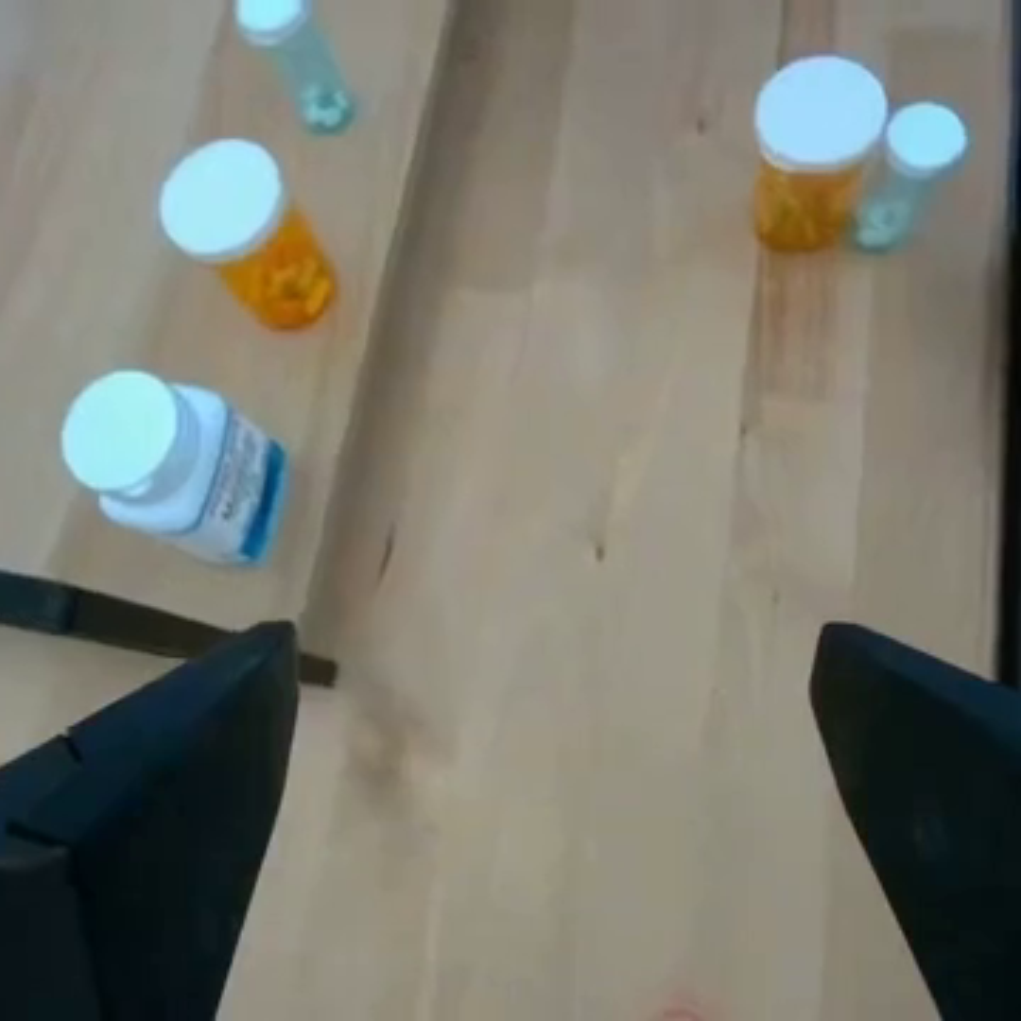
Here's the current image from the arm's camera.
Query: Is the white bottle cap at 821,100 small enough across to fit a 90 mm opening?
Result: Yes
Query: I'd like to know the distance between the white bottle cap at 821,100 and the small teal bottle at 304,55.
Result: 195 mm
